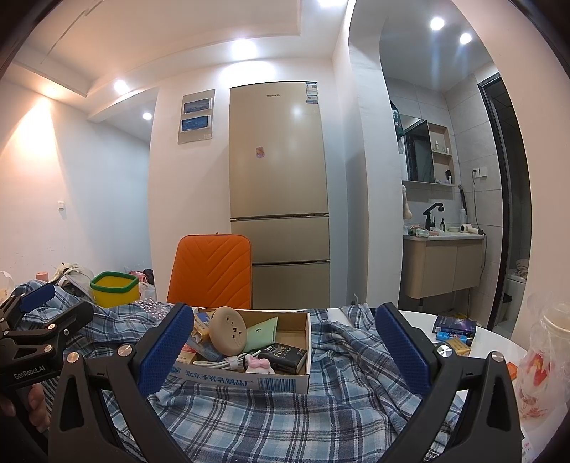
* **measured depth of the point at (410, 92):** 1.49 metres
* **the point at (124, 205) camera distance:** 2.56 metres
* **the point at (438, 256) depth (from camera):** 1.18 metres
